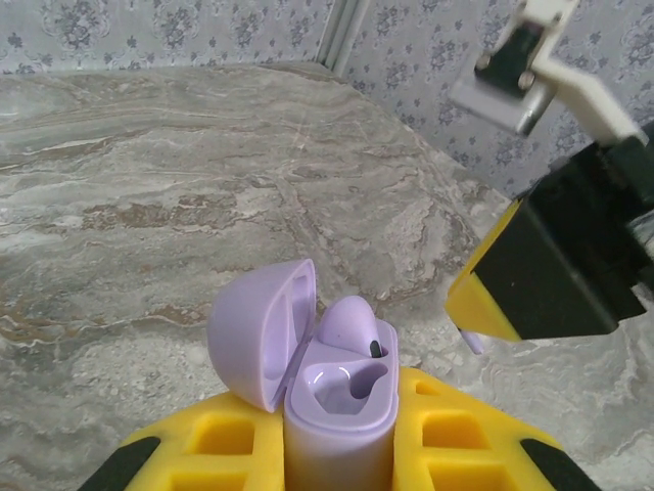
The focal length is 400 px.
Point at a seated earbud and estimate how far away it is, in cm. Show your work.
Pixel: (353, 328)
Edge pixels: (324, 314), (377, 330)
Apparent span = √((377 - 324)² + (330 - 314)²) = 55 px
Real span ≈ 1.2 cm
Depth = focal length × real span / apparent span = 400 × 1.2 / 55 = 8.7 cm
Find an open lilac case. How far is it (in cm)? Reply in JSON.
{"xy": [341, 404], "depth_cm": 7.9}
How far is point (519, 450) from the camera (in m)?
0.061
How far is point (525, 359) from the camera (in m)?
0.352
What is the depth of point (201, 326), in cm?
26.4
